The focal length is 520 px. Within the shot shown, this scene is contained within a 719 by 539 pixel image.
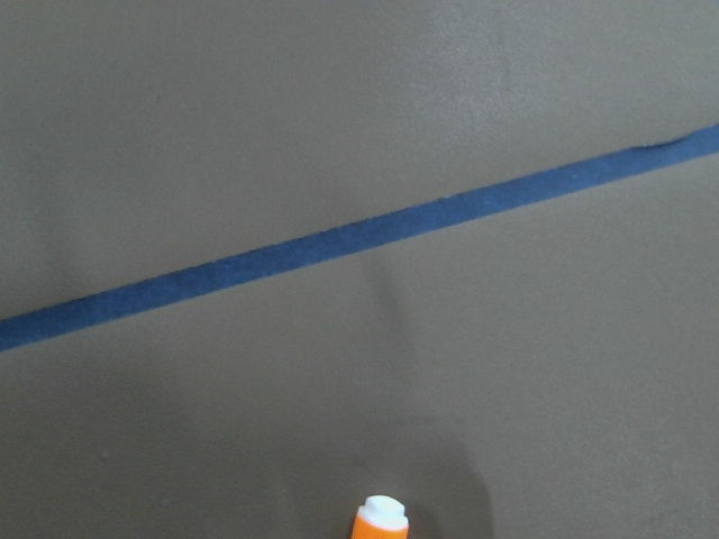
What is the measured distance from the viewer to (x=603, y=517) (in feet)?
0.551

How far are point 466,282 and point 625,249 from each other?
57 mm

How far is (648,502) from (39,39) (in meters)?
0.261

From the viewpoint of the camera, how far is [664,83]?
19.0 cm

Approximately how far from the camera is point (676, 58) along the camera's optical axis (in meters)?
0.191

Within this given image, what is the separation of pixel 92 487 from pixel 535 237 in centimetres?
16.6

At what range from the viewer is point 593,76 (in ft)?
0.620

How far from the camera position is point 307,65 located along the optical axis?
0.610 feet

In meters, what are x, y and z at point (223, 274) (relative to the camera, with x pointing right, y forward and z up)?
(-0.046, 0.175, -0.001)

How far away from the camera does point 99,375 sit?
0.169m

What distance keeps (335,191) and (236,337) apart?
59mm

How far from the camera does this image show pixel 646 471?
0.559ft

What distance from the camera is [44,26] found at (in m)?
0.185

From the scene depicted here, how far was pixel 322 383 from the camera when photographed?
0.561 ft

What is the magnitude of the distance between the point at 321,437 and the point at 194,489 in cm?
4.3

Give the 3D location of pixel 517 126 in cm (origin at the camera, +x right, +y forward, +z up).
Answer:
(5.6, 18.5, 5.2)

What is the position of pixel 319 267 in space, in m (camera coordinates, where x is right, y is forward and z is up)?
(-0.014, 0.176, 0.002)

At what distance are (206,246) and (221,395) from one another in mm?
50
